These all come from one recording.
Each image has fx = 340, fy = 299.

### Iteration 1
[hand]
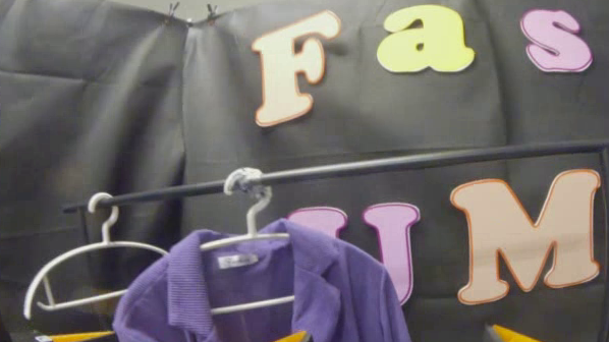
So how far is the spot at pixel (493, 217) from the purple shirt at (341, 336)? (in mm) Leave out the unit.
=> 405
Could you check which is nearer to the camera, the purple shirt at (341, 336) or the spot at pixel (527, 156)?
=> spot at pixel (527, 156)
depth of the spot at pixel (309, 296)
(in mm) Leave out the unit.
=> 383
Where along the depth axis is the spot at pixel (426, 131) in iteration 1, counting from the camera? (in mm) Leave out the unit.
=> 675
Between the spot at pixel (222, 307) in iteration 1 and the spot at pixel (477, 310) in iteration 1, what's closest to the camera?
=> spot at pixel (222, 307) in iteration 1

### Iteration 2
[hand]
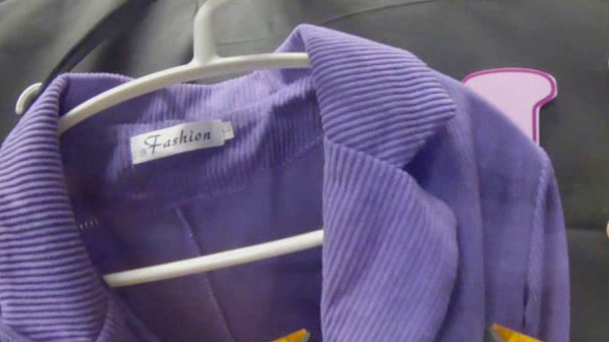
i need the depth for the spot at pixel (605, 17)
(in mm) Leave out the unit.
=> 236

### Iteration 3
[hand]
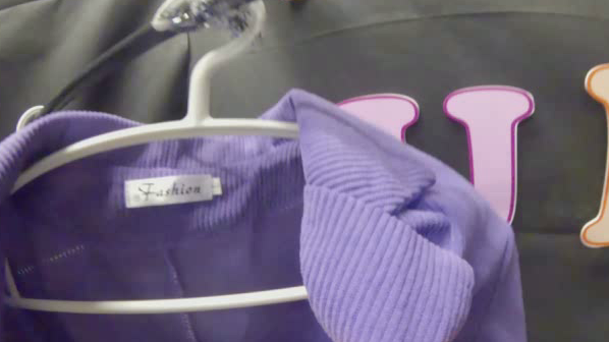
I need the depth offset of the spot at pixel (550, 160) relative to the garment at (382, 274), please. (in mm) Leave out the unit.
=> 244

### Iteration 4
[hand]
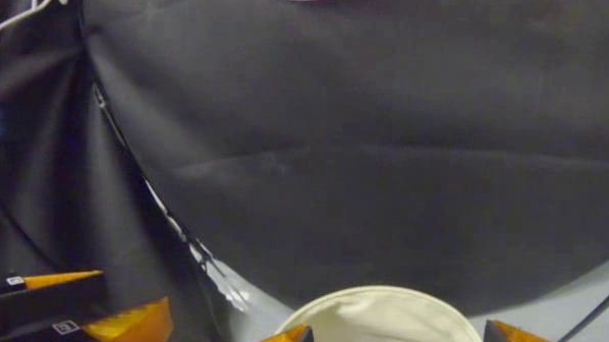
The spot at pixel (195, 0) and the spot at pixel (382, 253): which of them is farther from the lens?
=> spot at pixel (382, 253)

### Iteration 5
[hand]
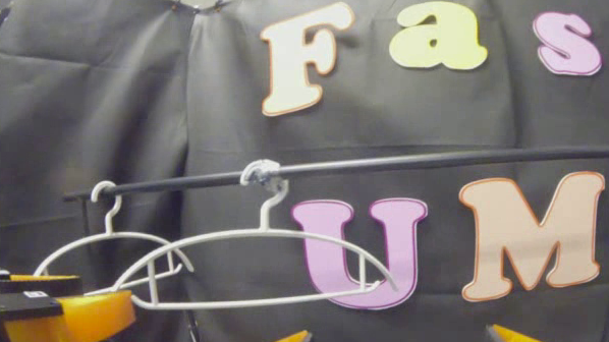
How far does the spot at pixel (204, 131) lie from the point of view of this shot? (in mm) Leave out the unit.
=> 850
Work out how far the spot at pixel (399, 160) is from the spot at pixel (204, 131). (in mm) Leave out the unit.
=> 632
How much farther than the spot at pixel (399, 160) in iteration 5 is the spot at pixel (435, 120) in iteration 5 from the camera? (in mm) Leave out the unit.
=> 312
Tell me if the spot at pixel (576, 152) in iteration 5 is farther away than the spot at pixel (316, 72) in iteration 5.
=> No.
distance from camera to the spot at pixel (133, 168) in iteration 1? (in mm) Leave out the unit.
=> 729
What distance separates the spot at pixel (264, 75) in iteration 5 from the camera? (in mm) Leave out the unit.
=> 857
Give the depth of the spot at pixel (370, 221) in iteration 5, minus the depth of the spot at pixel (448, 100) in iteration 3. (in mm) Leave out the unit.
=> 283
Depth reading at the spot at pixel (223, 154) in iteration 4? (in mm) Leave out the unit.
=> 580
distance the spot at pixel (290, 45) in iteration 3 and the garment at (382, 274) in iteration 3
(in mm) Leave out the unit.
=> 537
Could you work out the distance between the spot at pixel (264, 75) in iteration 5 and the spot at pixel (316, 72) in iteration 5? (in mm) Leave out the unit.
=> 149
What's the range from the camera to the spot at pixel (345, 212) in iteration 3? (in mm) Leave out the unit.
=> 115
